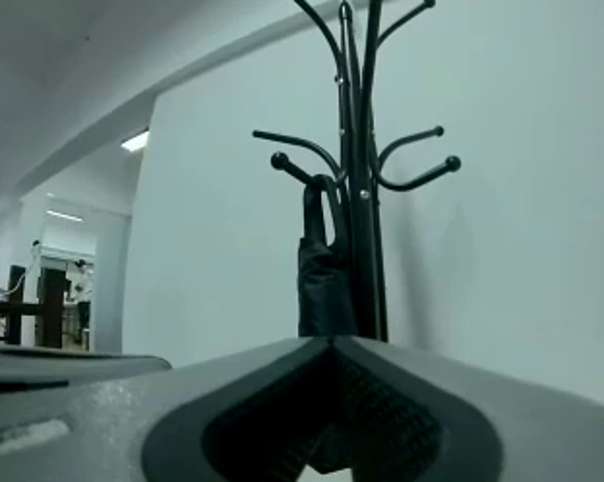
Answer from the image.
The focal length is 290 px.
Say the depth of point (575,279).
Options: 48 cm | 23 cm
48 cm
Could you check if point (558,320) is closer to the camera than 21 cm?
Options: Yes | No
No
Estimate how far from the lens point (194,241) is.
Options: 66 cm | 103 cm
103 cm
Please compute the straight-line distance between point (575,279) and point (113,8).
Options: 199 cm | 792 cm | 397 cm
397 cm
